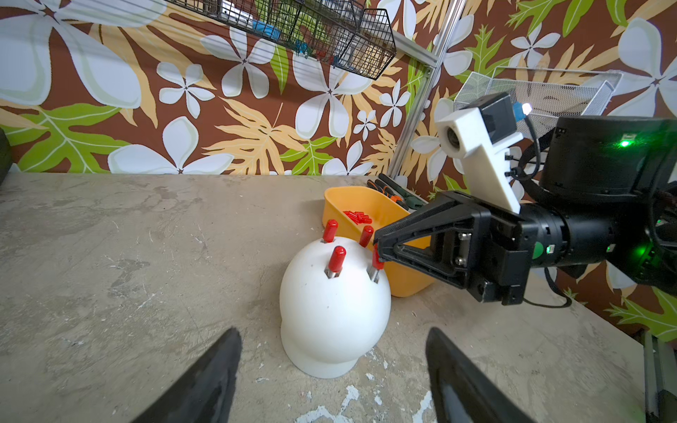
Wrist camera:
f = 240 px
> if the hand moves 12 in straight ahead, does it still fall short of the yellow tray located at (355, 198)
yes
> Tell me whether the yellow tray sits left of the fingers.
no
